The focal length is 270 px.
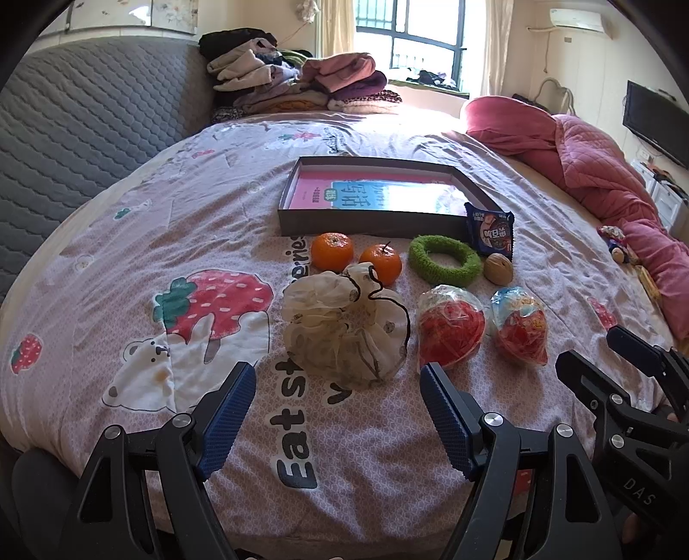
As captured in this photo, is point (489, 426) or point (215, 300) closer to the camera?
point (489, 426)

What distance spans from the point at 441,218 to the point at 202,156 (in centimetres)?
57.9

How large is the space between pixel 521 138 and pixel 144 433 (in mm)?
1101

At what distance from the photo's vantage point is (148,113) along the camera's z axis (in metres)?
0.58

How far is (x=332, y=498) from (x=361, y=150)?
0.63 m

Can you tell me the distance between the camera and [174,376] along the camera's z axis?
0.17 metres

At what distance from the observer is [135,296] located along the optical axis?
21.2 cm

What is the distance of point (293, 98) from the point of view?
3.466 ft

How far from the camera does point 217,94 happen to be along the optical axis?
3.240ft

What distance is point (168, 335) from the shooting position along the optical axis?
19.0cm

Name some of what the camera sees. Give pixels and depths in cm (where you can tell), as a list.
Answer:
- walnut [498, 268]: 23.5 cm
- cream drawstring pouch [345, 332]: 17.1 cm
- blue snack packet [491, 231]: 26.6 cm
- green fuzzy ring [445, 259]
- shallow dark box [366, 225]: 29.3 cm
- grey quilted headboard [86, 112]

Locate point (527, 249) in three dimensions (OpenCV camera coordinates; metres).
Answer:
(0.265, -0.065, 0.303)

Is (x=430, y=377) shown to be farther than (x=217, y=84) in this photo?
No

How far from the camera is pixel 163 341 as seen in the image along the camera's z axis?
0.609ft

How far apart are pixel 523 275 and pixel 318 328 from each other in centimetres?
25.4

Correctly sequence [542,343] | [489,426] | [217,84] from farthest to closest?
1. [217,84]
2. [542,343]
3. [489,426]

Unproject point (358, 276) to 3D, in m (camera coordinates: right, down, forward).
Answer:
(0.013, -0.013, 0.182)

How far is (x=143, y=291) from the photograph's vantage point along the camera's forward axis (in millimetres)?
217
